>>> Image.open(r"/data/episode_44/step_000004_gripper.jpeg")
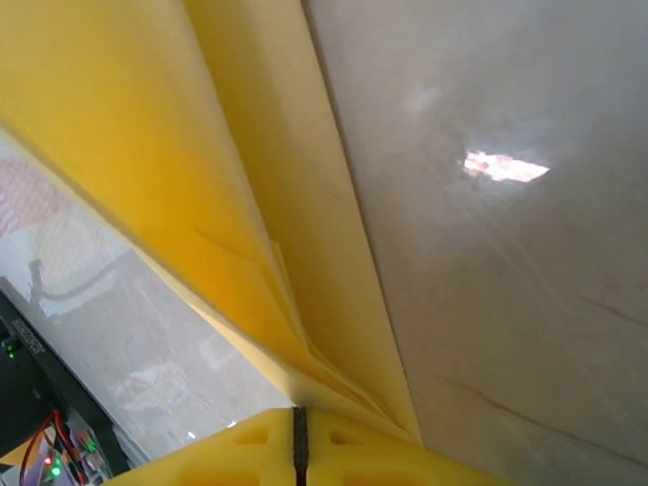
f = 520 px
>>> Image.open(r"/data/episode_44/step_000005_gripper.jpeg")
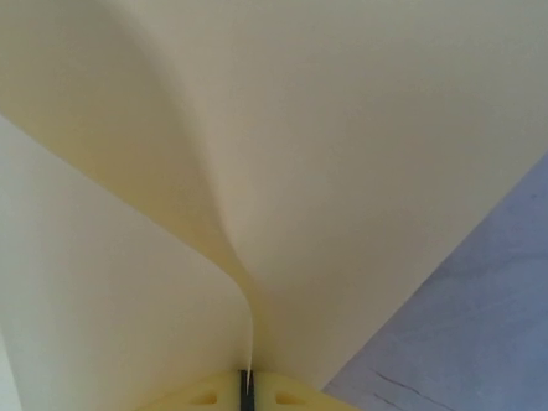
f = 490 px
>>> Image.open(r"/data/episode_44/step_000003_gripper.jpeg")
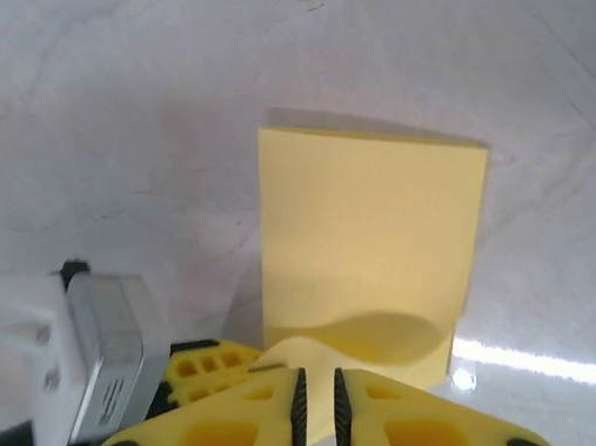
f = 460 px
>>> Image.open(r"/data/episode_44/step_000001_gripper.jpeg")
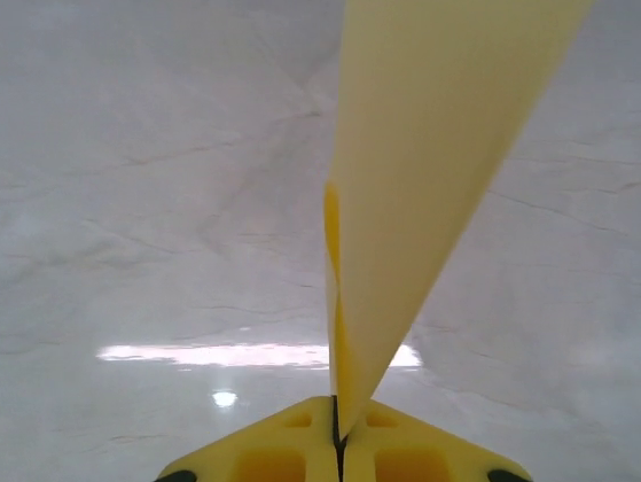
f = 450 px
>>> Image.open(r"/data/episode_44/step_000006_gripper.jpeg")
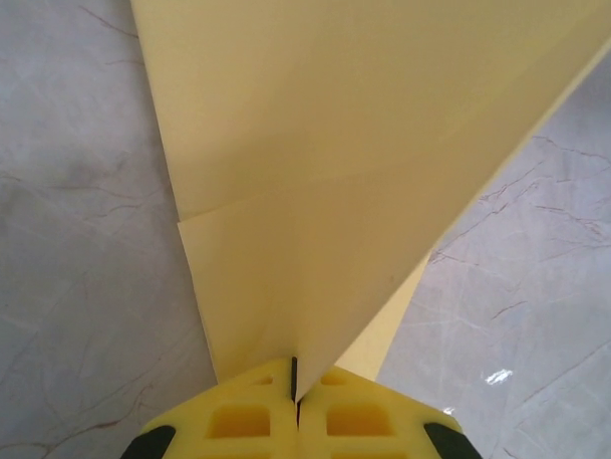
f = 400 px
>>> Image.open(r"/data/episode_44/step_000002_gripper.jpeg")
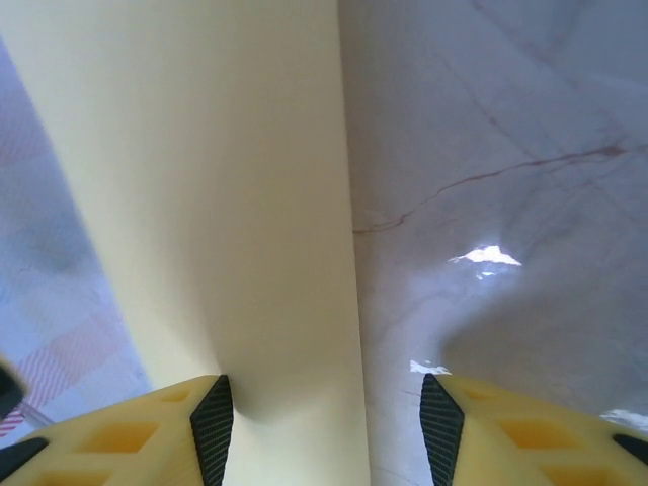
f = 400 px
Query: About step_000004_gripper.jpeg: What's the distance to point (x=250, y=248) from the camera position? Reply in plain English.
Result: The depth is 7.4 centimeters.
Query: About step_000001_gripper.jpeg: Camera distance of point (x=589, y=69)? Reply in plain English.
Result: About 23.1 centimeters.
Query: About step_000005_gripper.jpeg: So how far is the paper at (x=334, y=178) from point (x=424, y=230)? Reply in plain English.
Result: Roughly 1.7 centimeters in a straight line.
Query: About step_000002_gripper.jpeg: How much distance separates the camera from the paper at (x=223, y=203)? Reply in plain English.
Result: I'd estimate 10.2 centimeters.
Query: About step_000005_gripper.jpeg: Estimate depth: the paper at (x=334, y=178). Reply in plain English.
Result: It's roughly 8.0 centimeters from the lens.
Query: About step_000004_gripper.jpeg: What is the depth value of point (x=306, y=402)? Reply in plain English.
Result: 8.7 centimeters from the camera.
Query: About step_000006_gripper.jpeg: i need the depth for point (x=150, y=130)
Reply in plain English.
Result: 7.7 centimeters from the camera.
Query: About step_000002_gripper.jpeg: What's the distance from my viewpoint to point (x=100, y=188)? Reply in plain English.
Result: Estimated at 12.7 centimeters.
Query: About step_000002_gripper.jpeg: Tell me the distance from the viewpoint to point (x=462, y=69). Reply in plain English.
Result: Depth: 6.2 centimeters.
